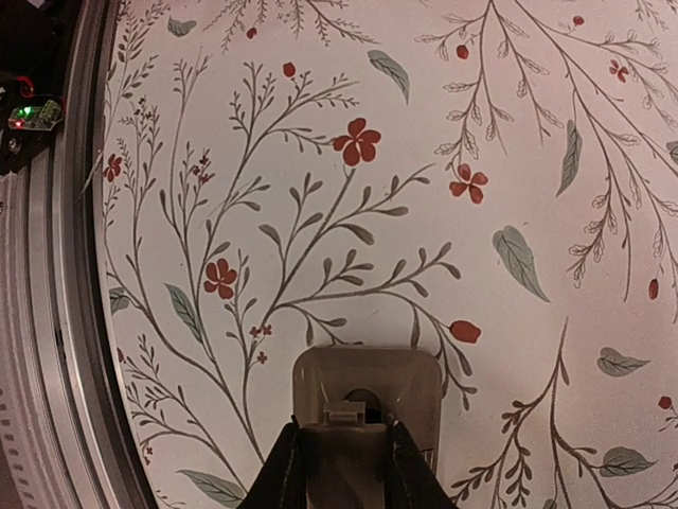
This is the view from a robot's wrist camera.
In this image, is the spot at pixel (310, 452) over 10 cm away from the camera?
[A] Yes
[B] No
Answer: B
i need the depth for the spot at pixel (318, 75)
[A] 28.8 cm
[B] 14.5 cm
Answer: B
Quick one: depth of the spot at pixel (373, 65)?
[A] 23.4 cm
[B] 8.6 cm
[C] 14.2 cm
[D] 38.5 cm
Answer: C
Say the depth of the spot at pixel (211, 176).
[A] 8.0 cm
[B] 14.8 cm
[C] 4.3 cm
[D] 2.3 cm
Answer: B
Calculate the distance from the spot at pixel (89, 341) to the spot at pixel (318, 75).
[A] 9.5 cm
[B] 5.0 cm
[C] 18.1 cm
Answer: C
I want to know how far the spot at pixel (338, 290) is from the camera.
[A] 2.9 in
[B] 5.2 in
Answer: B
